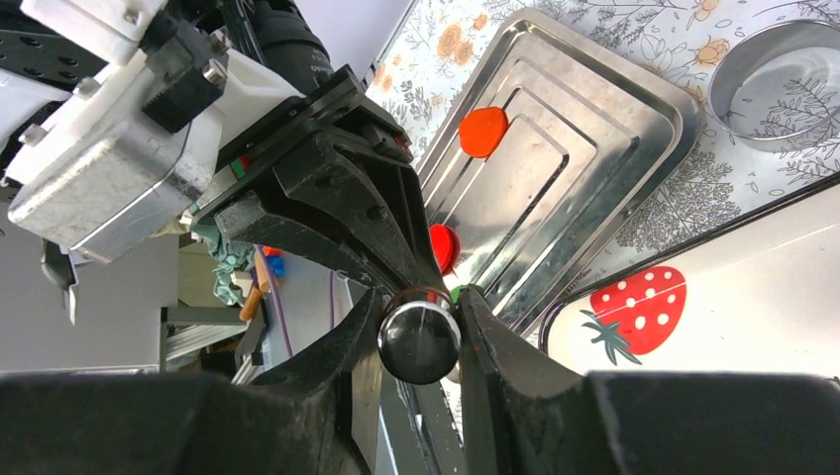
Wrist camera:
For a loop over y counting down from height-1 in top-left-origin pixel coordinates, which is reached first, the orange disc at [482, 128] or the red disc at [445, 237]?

The red disc

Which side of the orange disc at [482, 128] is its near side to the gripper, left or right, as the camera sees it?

Left

